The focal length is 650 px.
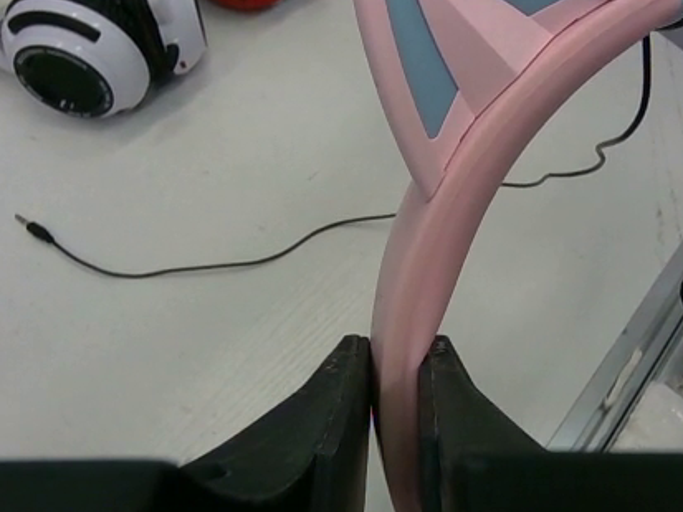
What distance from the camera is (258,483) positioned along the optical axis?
0.220 feet

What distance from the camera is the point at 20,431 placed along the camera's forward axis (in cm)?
42.5

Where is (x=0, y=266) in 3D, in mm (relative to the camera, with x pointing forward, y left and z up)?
(472, 232, -8)

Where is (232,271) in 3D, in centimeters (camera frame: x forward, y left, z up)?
(48.8, 7.9, -1.2)

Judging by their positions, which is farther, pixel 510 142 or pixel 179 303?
pixel 179 303

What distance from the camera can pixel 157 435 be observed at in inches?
17.02

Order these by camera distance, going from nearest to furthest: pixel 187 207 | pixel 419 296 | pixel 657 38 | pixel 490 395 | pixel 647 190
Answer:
pixel 419 296
pixel 490 395
pixel 187 207
pixel 647 190
pixel 657 38

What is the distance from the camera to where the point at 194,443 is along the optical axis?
43.2cm

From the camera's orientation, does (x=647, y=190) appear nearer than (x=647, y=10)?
No

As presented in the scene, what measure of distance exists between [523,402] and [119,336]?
0.952 ft

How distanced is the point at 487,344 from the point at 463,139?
15.61 inches

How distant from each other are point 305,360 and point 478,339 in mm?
132

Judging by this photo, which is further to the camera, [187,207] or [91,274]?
[187,207]

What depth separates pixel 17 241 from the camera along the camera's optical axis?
481 mm

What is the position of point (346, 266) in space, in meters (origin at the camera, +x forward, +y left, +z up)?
(0.500, -0.005, -0.009)

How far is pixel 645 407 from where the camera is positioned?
1.530 ft

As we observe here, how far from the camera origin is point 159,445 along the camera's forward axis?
0.430 m

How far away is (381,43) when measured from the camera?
10.3 centimetres

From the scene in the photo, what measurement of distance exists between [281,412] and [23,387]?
396mm

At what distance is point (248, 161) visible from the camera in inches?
20.92

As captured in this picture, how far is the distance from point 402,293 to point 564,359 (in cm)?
40.9

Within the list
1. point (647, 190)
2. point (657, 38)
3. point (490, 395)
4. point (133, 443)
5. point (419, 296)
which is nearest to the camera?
point (419, 296)

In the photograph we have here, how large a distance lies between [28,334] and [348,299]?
21.6cm
